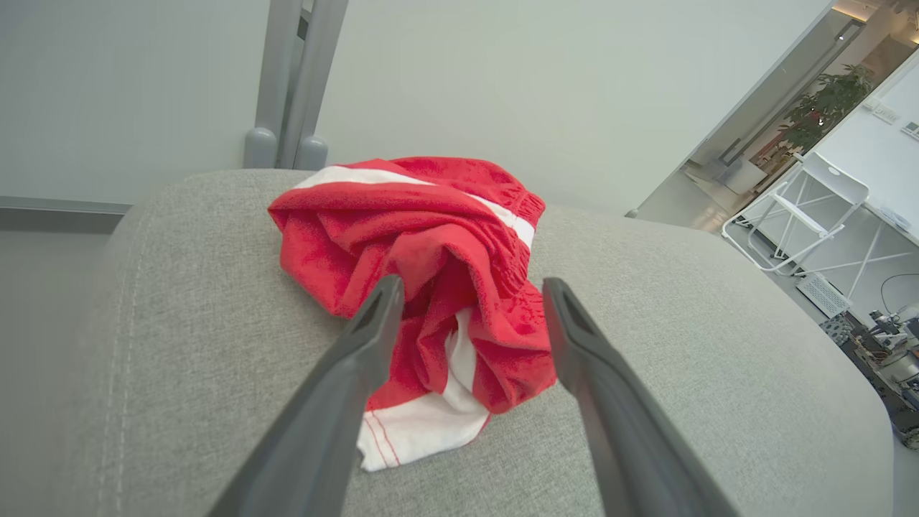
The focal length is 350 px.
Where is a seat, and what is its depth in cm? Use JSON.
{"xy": [821, 173], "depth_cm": 183.7}
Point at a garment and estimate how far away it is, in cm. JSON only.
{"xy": [428, 220], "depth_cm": 13.9}
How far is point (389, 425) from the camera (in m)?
0.142
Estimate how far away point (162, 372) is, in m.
0.139
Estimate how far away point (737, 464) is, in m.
0.217
